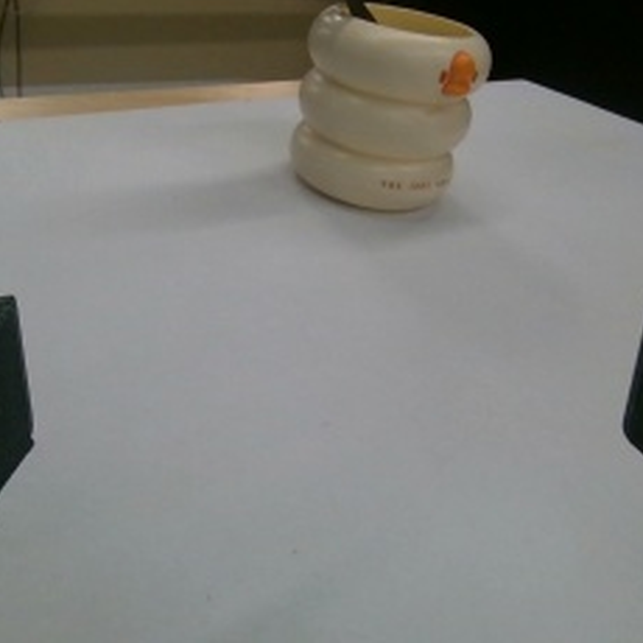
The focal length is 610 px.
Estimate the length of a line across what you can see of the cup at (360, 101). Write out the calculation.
Real span ≈ 9.7 cm
Edge pixels: (302, 87), (467, 128)
Apparent span = √((467 - 302)² + (128 - 87)²) = 170 px
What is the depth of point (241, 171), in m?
0.388
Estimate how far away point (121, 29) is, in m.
1.564
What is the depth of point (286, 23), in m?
1.804
